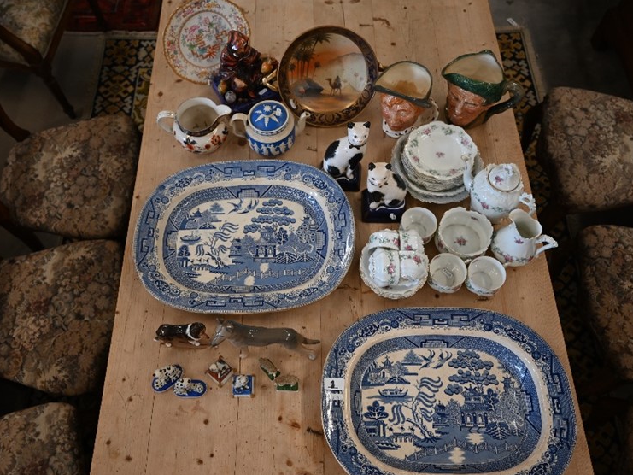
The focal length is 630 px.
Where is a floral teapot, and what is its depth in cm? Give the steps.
Pixel: (496, 190)
Edge pixels: (463, 178), (535, 206)
Span in the image = sqrt((535 - 463)^2 + (206 - 178)^2) = 77 px
True span ≈ 13.6 cm
Depth = focal length * true span / span in the image = 630 * 13.6 / 77 = 111.3 cm
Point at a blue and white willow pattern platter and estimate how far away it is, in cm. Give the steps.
Pixel: (245, 237)
Edge pixels: (134, 247), (353, 226)
Span in the image = sqrt((353 - 134)^2 + (247 - 226)^2) = 220 px
True span ≈ 41.4 cm
Depth = focal length * true span / span in the image = 630 * 41.4 / 220 = 118.6 cm
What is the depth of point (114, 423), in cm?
105.5
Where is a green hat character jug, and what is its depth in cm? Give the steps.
Pixel: (477, 89)
Edge pixels: (454, 124), (496, 58)
Span in the image = sqrt((496 - 454)^2 + (124 - 58)^2) = 78 px
True span ≈ 14.9 cm
Depth = focal length * true span / span in the image = 630 * 14.9 / 78 = 120.3 cm
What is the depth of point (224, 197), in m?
1.219
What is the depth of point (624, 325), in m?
1.276
